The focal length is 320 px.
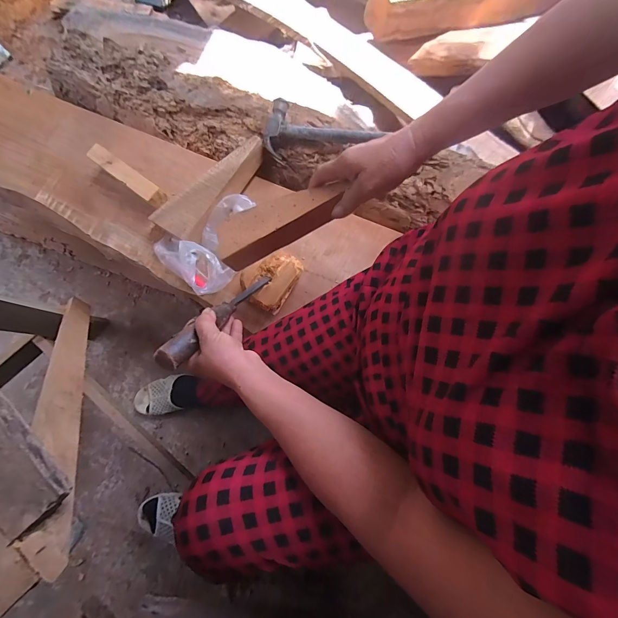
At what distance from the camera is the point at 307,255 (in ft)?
1.948

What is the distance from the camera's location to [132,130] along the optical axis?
74.1cm

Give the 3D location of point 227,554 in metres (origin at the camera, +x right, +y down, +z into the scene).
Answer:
(-0.073, 0.219, 0.289)

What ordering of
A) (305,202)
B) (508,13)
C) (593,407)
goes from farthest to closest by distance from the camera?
(508,13), (305,202), (593,407)

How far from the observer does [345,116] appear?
0.726 meters

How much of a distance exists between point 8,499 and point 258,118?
693 millimetres

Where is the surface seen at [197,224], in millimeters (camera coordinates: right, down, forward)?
(-203, -154, 586)

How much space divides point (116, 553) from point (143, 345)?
1.756 ft

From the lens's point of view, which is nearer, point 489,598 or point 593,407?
point 593,407

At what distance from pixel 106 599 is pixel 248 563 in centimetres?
11.3

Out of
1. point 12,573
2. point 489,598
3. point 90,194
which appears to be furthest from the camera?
point 90,194

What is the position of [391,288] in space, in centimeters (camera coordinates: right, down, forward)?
(8.9, -2.2, 34.8)

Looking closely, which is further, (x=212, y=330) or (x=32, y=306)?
(x=32, y=306)

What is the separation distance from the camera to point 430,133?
310 millimetres

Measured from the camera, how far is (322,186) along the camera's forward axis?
391 mm

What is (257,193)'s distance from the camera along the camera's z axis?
0.644 meters

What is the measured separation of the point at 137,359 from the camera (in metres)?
0.921

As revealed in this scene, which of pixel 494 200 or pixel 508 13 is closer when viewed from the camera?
pixel 494 200

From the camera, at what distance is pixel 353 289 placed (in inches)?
17.51

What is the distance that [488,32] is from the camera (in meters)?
0.912

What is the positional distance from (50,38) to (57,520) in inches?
65.49

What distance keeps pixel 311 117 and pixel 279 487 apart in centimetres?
64.6

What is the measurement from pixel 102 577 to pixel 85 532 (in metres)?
0.121
